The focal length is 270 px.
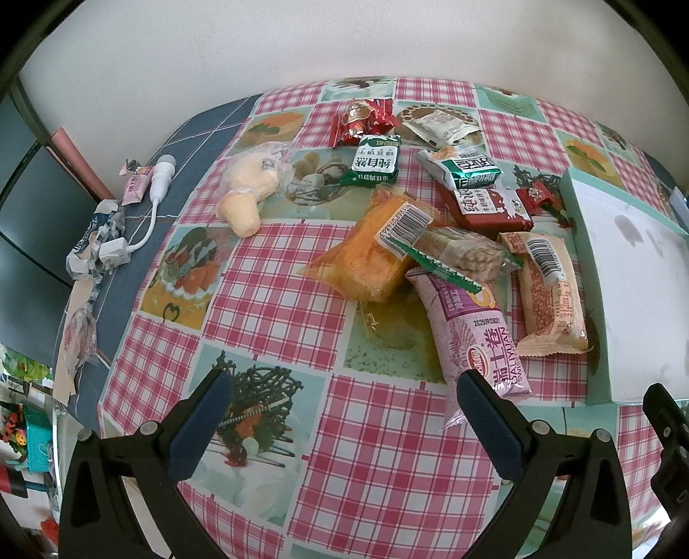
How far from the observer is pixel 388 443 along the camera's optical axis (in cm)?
14.6

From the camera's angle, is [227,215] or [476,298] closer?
[476,298]

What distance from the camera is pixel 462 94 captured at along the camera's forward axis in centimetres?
28.4

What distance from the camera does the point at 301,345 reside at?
0.186 m

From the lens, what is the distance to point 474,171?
0.635 feet

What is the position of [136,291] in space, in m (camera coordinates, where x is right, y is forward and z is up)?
(-0.254, 0.252, 0.004)

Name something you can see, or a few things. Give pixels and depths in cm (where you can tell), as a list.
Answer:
- pale packet (444, 125): 24.1 cm
- table (276, 297): 20.8 cm
- dark red packet (495, 211): 17.5 cm
- red wrapped sweet (362, 121): 25.7 cm
- teal box (579, 241)
- purple Swiss roll packet (472, 323): 13.3 cm

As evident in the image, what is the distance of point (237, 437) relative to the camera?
0.161 m

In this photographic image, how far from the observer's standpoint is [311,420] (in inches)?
6.34

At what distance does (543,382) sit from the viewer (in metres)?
0.139

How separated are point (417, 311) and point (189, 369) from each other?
19.2 centimetres

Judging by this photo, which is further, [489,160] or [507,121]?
[507,121]

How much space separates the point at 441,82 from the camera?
0.298 metres

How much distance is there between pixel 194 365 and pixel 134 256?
0.725 feet

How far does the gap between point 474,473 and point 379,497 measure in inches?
2.45

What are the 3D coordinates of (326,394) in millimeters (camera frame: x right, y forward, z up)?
(-11, 168, -66)

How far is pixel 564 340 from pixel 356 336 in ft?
0.472
